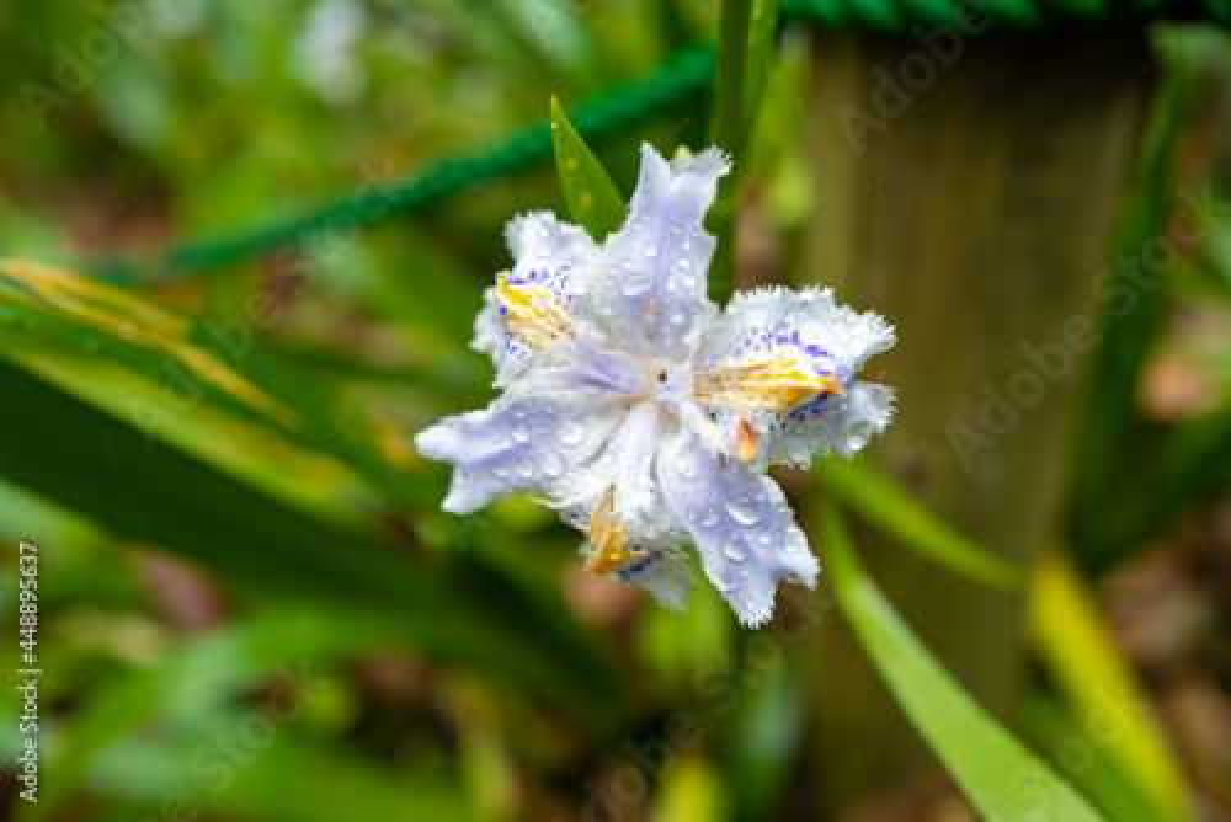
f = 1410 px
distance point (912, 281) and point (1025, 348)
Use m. 0.022
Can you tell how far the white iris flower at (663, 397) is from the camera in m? 0.154
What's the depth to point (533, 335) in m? 0.154
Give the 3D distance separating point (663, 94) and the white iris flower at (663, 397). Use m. 0.071
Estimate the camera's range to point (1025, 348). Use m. 0.221
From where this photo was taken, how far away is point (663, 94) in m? 0.209
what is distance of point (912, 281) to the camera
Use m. 0.216
